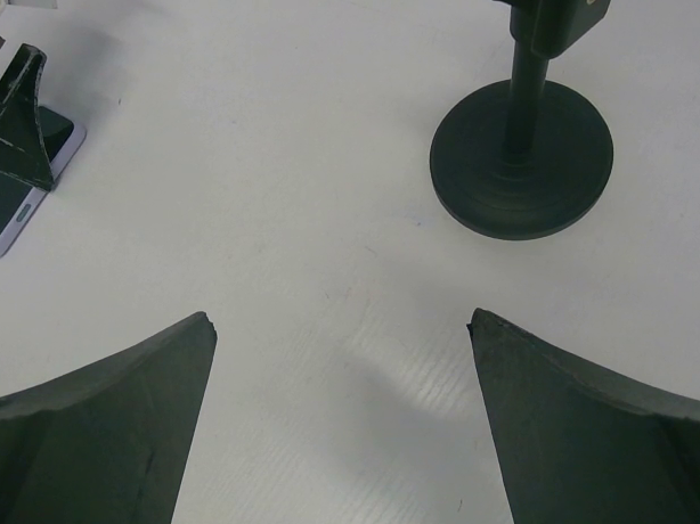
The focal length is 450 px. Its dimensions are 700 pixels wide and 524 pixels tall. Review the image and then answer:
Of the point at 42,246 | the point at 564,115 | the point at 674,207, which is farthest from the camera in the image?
the point at 42,246

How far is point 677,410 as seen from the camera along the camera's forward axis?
0.069m

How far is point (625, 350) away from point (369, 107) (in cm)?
23.8

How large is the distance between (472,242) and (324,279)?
4.03 inches

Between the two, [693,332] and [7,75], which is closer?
[693,332]

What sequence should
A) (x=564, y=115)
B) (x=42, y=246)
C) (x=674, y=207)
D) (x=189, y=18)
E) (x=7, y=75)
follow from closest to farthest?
1. (x=674, y=207)
2. (x=564, y=115)
3. (x=7, y=75)
4. (x=42, y=246)
5. (x=189, y=18)

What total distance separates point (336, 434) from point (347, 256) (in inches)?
4.59

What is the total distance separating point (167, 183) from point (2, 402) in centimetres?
32.3

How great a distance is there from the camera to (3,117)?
0.350 meters

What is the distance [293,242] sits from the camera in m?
0.324

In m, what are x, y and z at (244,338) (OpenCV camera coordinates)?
(-0.074, 0.054, 0.311)

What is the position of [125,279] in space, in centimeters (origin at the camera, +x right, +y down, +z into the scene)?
(-18.0, 1.4, 35.4)

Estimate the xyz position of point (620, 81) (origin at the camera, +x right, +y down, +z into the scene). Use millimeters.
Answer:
(181, -121, 298)

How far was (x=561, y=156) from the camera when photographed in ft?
0.911

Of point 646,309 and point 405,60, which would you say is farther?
point 405,60

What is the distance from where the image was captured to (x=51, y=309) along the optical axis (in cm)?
36.6

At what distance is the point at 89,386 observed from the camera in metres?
0.085

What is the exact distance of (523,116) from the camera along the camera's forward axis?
0.801ft

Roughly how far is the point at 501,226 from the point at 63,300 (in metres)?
0.349

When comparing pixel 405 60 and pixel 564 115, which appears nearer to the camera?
pixel 564 115

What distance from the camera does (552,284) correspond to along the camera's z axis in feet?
0.880

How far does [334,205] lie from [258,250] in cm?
6.6

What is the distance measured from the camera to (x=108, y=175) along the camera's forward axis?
0.395 m
